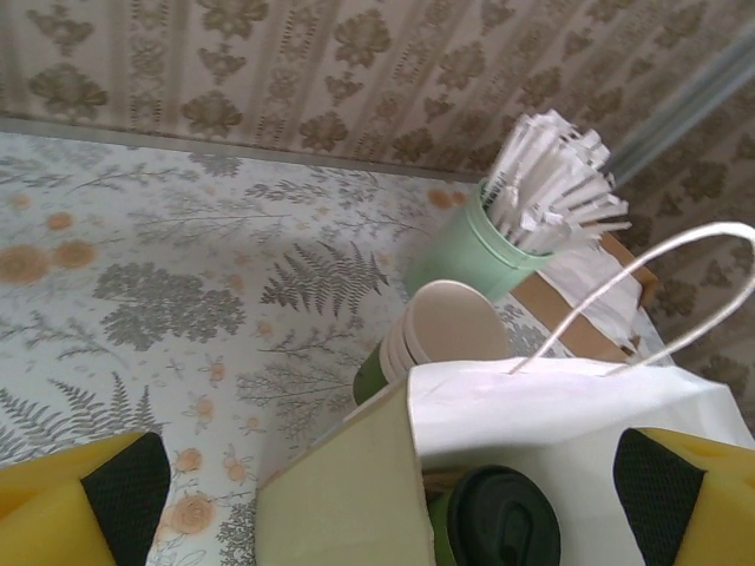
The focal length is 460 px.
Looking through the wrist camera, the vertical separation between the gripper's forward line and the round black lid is 213 mm down.
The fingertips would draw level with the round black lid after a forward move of 145 mm.
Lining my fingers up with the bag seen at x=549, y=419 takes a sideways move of 108 mm right.
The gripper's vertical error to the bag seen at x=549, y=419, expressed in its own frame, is 139 mm down.
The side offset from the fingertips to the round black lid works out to 81 mm right.
